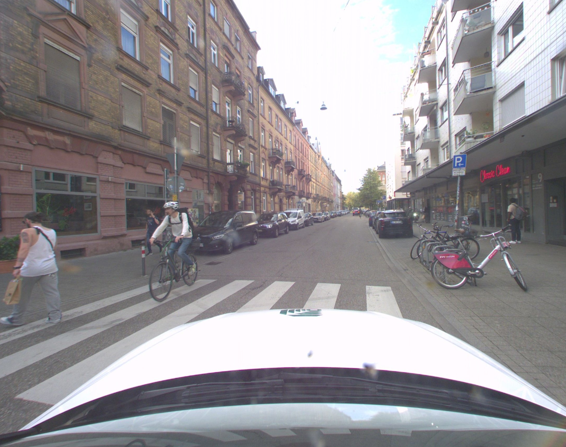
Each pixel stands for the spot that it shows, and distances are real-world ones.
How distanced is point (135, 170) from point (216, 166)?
6.71 meters

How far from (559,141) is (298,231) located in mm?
15784

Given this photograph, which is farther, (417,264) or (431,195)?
(431,195)

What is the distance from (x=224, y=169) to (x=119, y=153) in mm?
8717

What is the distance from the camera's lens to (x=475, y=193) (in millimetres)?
15013

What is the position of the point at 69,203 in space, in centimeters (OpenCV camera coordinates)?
(-1165, -111, 1464)

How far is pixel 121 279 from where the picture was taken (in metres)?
6.98

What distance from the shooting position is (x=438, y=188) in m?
20.0

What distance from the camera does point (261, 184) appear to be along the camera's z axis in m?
27.2

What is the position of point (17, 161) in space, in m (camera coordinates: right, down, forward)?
(-7.97, -1.87, 8.08)

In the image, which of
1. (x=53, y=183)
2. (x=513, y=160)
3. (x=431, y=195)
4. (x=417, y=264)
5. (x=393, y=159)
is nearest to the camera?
(x=417, y=264)

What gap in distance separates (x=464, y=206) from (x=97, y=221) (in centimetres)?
1907

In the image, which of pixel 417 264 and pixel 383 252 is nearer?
pixel 417 264

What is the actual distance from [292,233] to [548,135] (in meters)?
14.3

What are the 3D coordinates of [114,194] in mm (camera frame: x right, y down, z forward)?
(-7071, -1217, 11150)

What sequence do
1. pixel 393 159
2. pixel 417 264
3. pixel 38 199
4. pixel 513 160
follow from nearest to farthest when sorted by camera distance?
pixel 417 264
pixel 38 199
pixel 513 160
pixel 393 159

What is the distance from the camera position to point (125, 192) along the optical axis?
1170cm

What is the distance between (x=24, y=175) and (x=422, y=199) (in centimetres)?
2809

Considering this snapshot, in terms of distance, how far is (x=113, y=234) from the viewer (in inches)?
430

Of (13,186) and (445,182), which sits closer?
(13,186)

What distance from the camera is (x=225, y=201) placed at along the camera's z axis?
19.7m

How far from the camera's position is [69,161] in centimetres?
952

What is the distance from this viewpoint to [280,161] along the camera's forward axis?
30.9 metres
